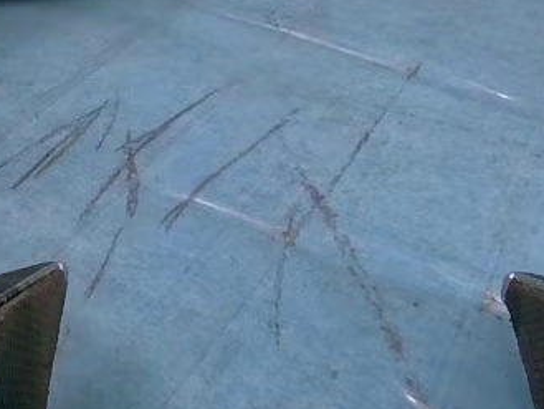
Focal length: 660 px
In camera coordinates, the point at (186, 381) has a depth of 4.4 inches.
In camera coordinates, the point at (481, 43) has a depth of 8.1 inches.
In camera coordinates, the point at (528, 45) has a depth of 8.2 inches.
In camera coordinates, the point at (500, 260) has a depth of 5.4 inches.
